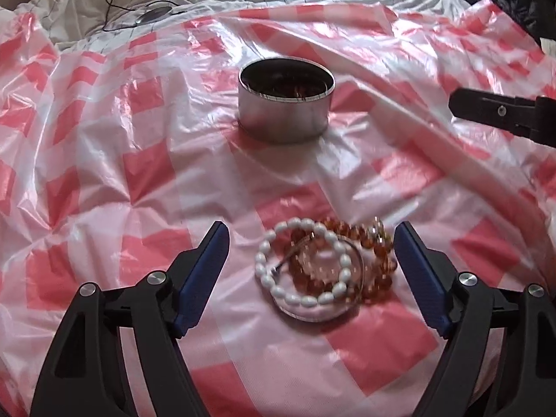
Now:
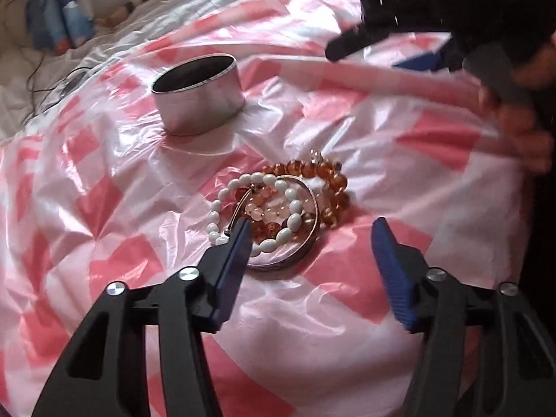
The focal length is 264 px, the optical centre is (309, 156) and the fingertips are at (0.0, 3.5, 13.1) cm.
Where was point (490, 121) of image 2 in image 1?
[531, 250]
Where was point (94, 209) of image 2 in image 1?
[139, 172]
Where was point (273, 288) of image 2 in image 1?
[298, 338]
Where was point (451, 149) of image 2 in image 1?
[491, 266]
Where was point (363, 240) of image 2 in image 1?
[387, 325]
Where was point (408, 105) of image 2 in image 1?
[474, 205]
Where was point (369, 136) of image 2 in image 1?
[430, 225]
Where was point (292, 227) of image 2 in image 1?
[335, 295]
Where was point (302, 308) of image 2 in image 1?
[316, 365]
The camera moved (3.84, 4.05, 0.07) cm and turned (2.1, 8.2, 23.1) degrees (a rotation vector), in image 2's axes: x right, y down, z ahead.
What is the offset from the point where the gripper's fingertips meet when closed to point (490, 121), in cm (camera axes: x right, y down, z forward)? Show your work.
Same point in image 1: (531, 250)
Lens distortion: too large to triangulate
Depth ≈ 18.5 cm
Right of the camera ≈ 15.5 cm
Down from the camera ≈ -3.0 cm
Offset = (right, down, depth) − fingertips = (15.5, -3.0, 18.5) − (0.0, 3.5, 13.1) = (15.5, -6.5, 5.4) cm
Would the fingertips close on that exact spot? no
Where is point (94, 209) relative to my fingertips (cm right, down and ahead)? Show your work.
Same point in image 1: (139, 172)
Lens distortion: large, but it has little effect on this depth
Without the rotation = (139, 172) rotated by (-2.1, -8.2, -23.1) degrees = (104, 265)
Parallax in y = 265 − 209 = 56 px
Pixels from centre = 265 − 156 = 109 px
Depth = (focal length × move down − pixels from centre × move ahead) ÷ parallax = (264 × 4.05 − 109 × 0.07) ÷ 56 = (1069.2 − 7.63) ÷ 56 = 1061.57 ÷ 56 = 19.0 cm
Right of the camera ≈ -21.1 cm
Down from the camera ≈ 5.2 cm
Offset = (right, down, depth) − fingertips = (-21.1, 5.2, 19.0) − (0.0, 3.5, 13.1) = (-21.1, 1.7, 5.9) cm
Would the fingertips close on that exact spot? no
